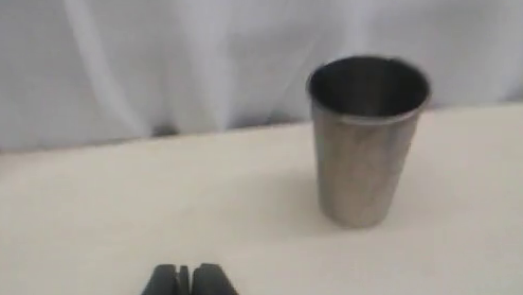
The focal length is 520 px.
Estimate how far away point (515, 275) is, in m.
0.43
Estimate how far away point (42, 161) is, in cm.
60.0
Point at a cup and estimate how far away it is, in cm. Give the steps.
Location: (370, 99)
Edge pixels: (365, 56), (383, 219)
Apparent size = sqrt((383 - 365)^2 + (219 - 56)^2) = 164 px
Real size ≈ 14.7 cm
Distance = focal length * real size / apparent size = 520 * 14.7 / 164 = 46.6 cm
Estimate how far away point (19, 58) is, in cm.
52.2
